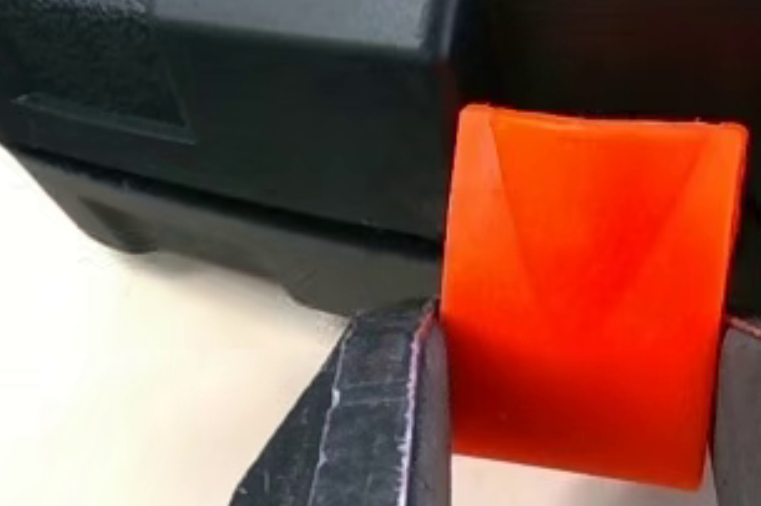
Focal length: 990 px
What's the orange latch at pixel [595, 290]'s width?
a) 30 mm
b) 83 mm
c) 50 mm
a
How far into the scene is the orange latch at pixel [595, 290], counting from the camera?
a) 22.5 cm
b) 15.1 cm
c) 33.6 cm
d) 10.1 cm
d
